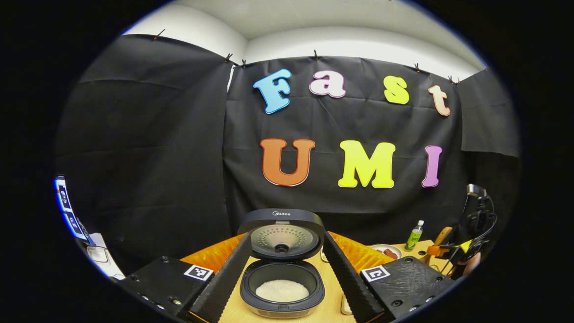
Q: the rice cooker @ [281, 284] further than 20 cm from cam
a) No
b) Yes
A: b
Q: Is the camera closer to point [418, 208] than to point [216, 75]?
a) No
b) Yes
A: b
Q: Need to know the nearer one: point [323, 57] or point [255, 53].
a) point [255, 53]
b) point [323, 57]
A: b
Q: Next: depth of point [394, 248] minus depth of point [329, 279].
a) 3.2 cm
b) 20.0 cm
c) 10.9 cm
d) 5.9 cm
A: c
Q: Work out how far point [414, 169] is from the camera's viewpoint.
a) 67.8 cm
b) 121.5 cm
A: a
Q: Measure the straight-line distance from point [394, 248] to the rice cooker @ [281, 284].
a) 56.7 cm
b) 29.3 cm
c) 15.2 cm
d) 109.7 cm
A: a
